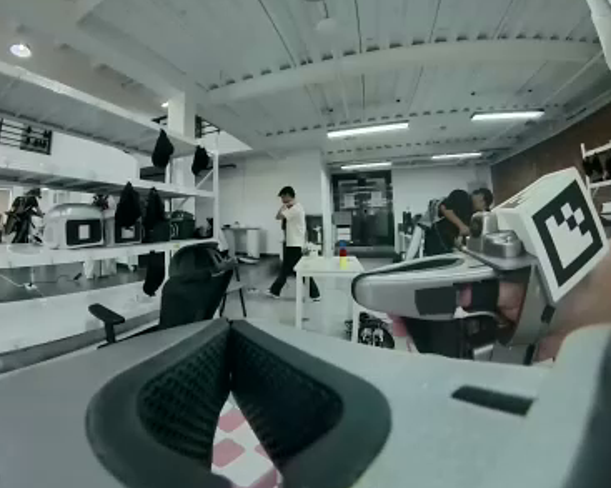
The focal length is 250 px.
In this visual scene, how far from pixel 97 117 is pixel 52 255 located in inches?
34.03

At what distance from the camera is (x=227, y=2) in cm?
130.1

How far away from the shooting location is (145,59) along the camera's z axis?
155.2cm

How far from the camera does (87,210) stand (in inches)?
39.68

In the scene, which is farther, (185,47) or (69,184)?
(185,47)

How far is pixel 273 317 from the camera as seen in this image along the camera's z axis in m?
2.959

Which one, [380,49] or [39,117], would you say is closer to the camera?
[39,117]

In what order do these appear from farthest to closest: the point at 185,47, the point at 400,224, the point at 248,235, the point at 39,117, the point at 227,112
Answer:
the point at 400,224, the point at 248,235, the point at 227,112, the point at 185,47, the point at 39,117

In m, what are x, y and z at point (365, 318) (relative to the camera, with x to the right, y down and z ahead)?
(0.607, 0.743, 2.606)

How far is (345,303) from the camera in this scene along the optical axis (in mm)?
3589

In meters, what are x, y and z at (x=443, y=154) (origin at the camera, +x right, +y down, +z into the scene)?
(3.241, -1.896, 5.533)

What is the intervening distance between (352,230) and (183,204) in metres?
4.497

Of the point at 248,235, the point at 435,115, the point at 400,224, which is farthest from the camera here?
the point at 400,224

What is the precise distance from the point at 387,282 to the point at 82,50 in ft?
7.998

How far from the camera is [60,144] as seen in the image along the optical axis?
3.644m

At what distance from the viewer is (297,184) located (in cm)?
529.3

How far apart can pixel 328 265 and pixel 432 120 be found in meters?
3.536

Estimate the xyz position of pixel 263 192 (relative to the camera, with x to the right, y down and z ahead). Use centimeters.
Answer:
(-86.4, -110.2, 528.7)

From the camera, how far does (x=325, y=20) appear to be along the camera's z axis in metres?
1.432

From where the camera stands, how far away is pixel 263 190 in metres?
5.278

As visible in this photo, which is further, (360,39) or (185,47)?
(360,39)

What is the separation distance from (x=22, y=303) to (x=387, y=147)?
634.8 cm

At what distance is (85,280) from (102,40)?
10.152 feet
